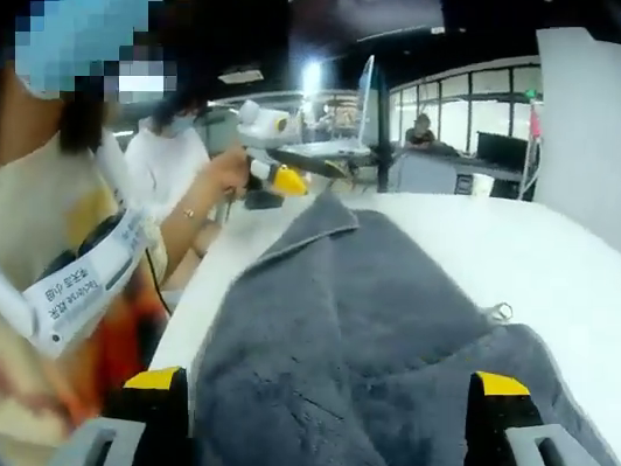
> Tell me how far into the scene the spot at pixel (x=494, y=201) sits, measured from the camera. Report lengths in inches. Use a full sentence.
The distance between the lens and the spot at pixel (x=494, y=201) is 26.9 in.
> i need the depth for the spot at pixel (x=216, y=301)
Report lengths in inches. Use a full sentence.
The distance between the lens and the spot at pixel (x=216, y=301) is 10.6 in.
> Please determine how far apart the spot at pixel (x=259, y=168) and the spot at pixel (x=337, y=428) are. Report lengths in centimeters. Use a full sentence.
The straight-line distance between the spot at pixel (x=259, y=168) and the spot at pixel (x=337, y=428) is 32.5 cm.
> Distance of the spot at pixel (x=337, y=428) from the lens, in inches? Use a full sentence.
From the lens, the spot at pixel (x=337, y=428) is about 5.0 in away.
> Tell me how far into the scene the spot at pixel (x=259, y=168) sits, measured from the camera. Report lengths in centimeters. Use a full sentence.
The spot at pixel (x=259, y=168) lies at roughly 34.6 cm from the camera.
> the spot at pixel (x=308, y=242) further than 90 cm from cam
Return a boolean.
False
